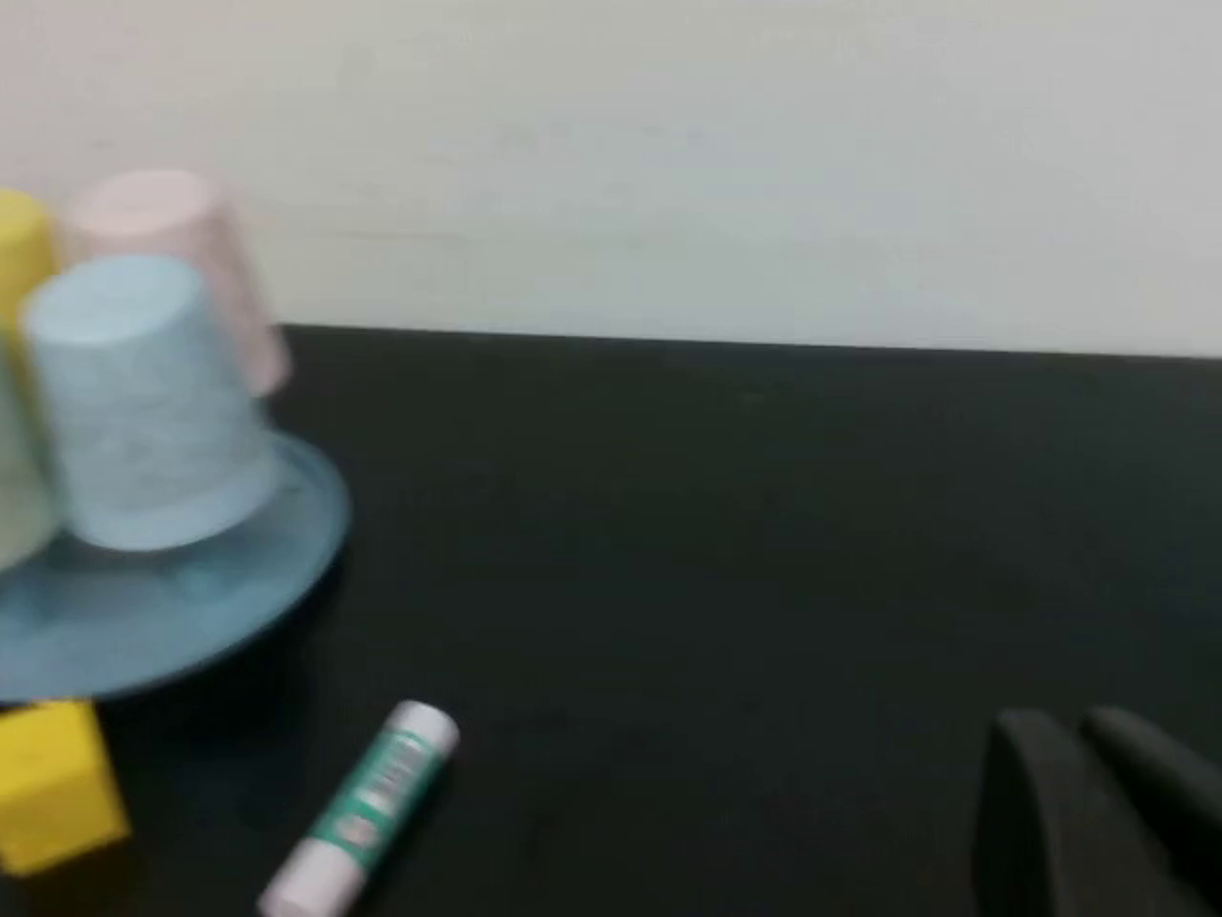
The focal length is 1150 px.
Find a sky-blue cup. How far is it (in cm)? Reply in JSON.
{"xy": [163, 457], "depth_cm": 37.6}
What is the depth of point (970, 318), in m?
0.604
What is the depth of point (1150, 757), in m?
0.101
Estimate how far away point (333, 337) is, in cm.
61.6
